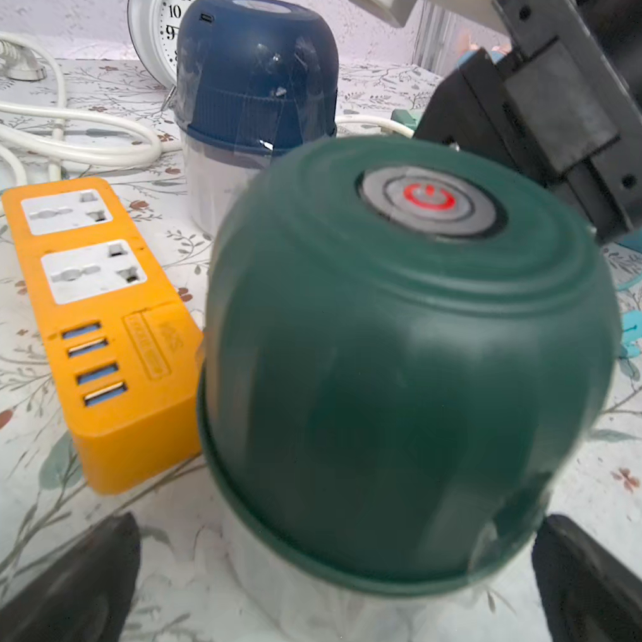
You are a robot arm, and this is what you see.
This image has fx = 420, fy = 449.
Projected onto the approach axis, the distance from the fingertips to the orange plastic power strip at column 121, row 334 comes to 66mm.
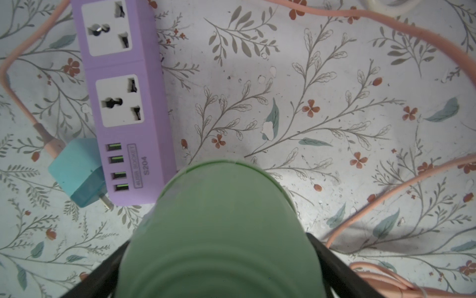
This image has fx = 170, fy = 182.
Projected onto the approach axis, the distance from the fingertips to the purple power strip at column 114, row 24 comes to 80mm.
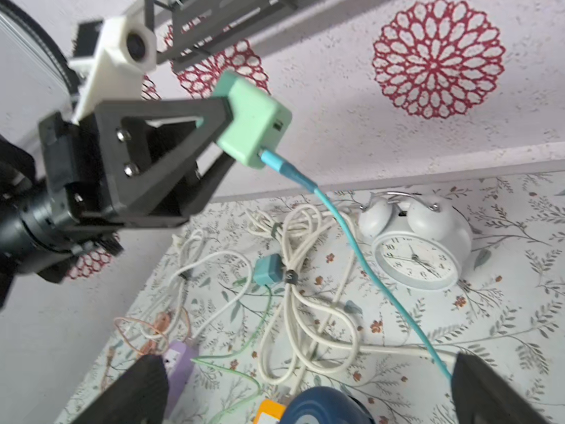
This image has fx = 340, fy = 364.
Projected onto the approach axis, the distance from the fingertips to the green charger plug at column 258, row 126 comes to 124mm.
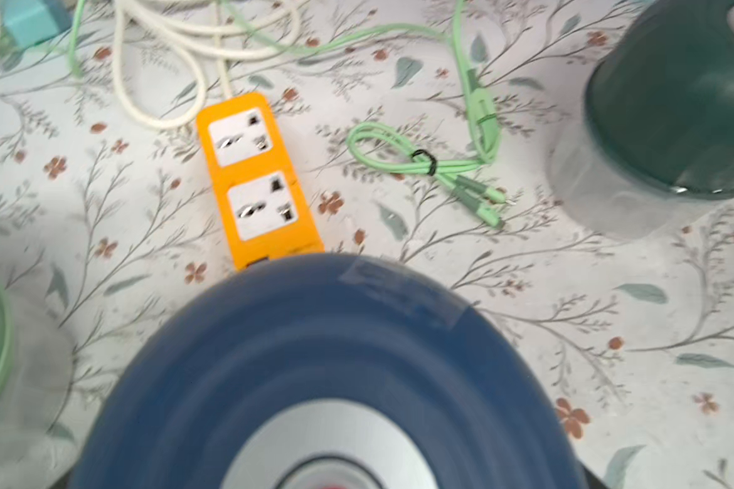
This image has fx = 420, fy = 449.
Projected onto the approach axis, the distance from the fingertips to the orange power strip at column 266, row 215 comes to 146mm.
